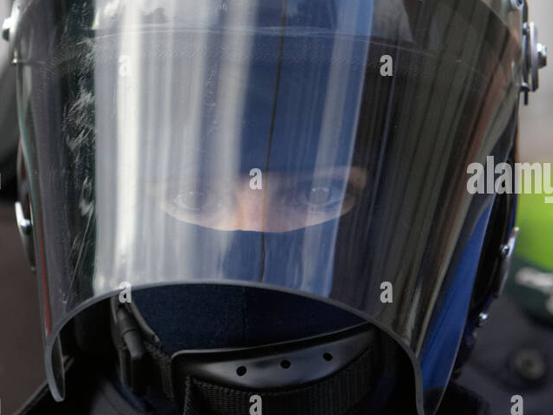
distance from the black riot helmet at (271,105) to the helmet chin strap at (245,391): 0.14 m
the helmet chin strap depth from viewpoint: 0.92 m
